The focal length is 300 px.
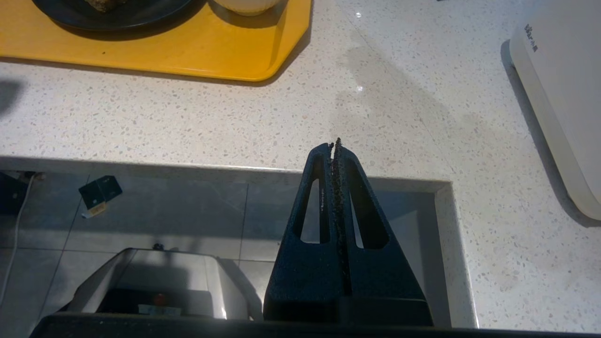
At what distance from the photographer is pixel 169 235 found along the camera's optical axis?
3.564ft

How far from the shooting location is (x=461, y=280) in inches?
10.36

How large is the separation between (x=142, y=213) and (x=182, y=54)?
953 millimetres

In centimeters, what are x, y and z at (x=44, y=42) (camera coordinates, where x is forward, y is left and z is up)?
(32.9, 28.3, 14.2)

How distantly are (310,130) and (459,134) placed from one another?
15.9 centimetres

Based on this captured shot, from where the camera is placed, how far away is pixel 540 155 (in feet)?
1.013

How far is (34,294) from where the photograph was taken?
3.255 ft

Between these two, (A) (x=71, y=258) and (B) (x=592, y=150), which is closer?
(B) (x=592, y=150)

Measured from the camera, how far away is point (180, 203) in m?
1.137

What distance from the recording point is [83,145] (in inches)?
11.23

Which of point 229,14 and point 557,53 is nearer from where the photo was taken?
point 557,53

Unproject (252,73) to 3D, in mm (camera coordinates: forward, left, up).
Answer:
(327, 52, 105)

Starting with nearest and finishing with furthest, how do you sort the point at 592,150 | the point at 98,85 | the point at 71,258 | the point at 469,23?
the point at 592,150 < the point at 98,85 < the point at 469,23 < the point at 71,258

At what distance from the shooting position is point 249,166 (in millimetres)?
286

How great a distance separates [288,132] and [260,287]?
84.9 cm

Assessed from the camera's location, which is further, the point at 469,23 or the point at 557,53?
the point at 469,23

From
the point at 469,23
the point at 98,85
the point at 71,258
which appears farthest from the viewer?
the point at 71,258

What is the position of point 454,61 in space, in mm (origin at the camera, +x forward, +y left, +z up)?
(351, -182, 129)

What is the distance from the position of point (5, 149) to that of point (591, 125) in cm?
52.5

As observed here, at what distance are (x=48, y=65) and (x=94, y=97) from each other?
7.1cm

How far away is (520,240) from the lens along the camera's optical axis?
0.271m

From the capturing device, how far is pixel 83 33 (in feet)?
1.098

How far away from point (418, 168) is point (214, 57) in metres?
0.249
